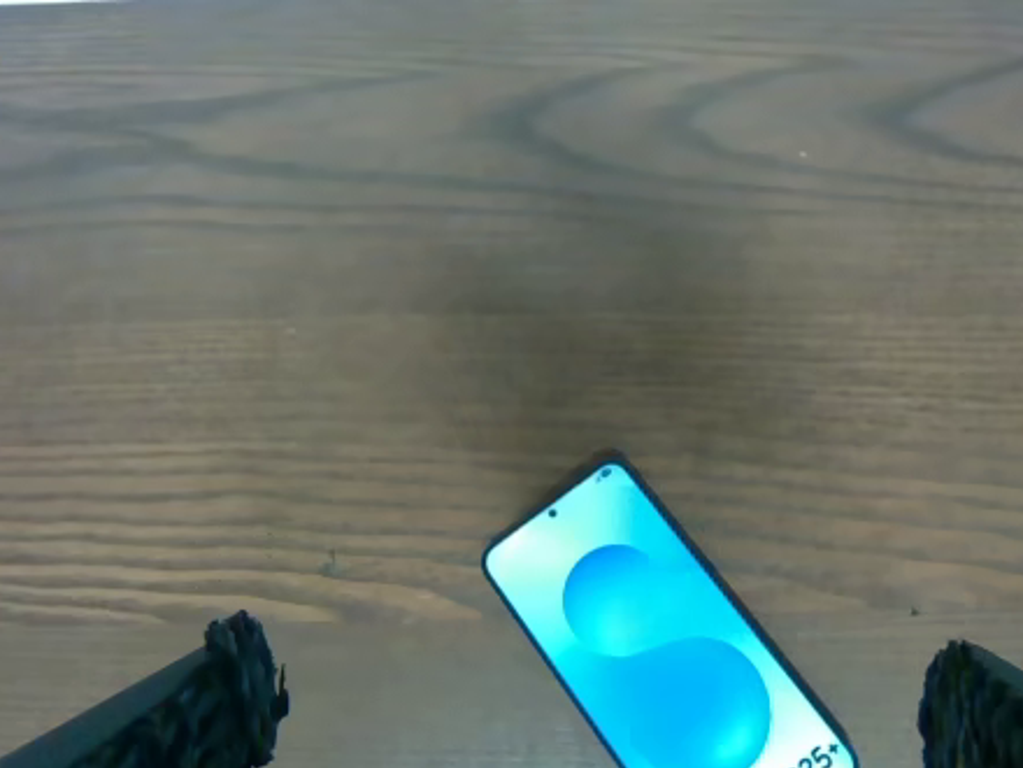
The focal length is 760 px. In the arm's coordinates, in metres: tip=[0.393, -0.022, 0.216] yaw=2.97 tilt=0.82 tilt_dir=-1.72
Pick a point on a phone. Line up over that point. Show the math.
Phone: pixel (714, 724)
Spot straight below the gripper: (607, 700)
Gap right in the image ≈ 0.042 m
Gap up in the image ≈ -0.009 m
Image right, in the arm's axes = (cos(yaw), sin(yaw)) = (cos(2.97), sin(2.97)) = (-0.985, 0.171)
Image up, in the arm's axes = (-sin(yaw), cos(yaw)) = (-0.171, -0.985)
Move = gap right × image right + gap up × image up = 0.042 × (-0.985, 0.171) + (-0.009) × (-0.171, -0.985) = (-0.040, 0.016) m
New position = tip + move = (0.393, -0.022) + (-0.040, 0.016) = (0.353, -0.006) m
Distance to move = √((-0.040)² + 0.016²) = 0.043 m
Lined up to begin with (within 0.02 m)? 0.043 ≥ 0.02, so no
